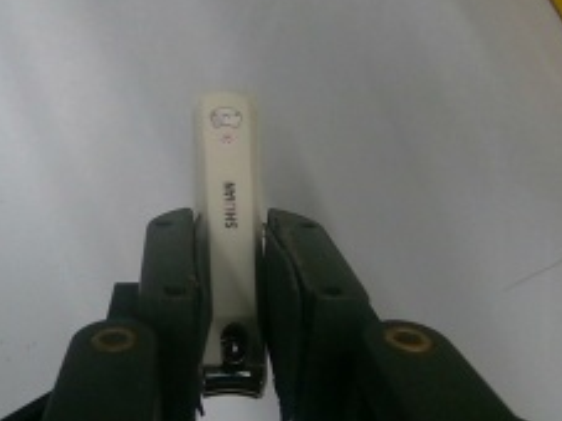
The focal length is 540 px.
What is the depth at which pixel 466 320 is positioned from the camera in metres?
0.189

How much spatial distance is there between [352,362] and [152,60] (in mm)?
146

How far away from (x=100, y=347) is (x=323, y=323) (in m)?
0.031

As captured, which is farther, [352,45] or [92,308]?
[352,45]

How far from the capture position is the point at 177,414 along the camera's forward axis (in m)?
0.074

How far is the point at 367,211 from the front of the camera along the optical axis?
0.191 m

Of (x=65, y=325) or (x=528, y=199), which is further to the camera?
(x=528, y=199)

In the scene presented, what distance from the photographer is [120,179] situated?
18.1 cm

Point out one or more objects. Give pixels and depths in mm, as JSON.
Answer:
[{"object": "slim white nail clipper", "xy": [229, 211], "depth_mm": 98}]

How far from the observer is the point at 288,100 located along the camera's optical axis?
0.194 meters

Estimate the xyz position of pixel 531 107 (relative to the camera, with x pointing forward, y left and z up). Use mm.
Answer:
(203, -84, 35)

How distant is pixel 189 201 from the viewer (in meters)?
0.183

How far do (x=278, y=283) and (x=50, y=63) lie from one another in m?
0.140

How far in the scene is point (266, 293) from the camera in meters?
0.097

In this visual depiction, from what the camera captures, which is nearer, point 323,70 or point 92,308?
point 92,308

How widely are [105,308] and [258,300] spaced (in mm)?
96

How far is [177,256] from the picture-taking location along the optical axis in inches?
3.39

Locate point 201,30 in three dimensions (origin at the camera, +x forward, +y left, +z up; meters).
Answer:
(0.193, 0.029, 0.064)
